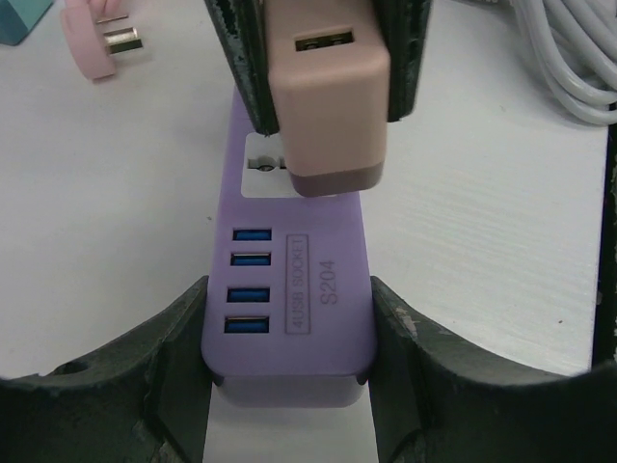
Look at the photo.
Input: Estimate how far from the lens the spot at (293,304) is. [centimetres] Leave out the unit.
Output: 11.8
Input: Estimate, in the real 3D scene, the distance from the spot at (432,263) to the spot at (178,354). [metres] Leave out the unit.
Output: 0.126
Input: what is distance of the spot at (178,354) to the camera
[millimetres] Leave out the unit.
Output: 92
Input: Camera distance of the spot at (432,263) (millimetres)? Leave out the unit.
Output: 185
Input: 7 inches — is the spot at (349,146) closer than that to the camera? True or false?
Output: True
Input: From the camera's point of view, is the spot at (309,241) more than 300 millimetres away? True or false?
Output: False
